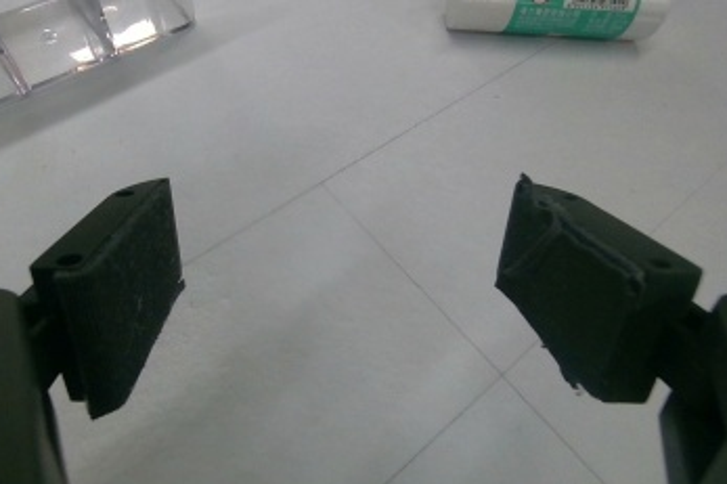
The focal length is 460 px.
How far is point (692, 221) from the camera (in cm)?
17.6
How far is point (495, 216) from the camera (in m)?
0.173
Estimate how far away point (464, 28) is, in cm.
21.6
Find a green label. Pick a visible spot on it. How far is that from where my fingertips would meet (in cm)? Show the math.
Where the fingertips would meet: at (330, 231), depth: about 10.8 cm
Green label: at (566, 24), depth: about 21.1 cm
Ahead = object depth - fingertip depth = 21.1 - 10.8 = 10.3 cm
Right of the fingertips: about 11.5 cm
Down from the fingertips: about -10.2 cm
Total distance = sqrt(ahead^2 + right^2 + down^2) = sqrt(10.3^2 + 11.5^2 + (-10.2)^2) = 18.5 cm
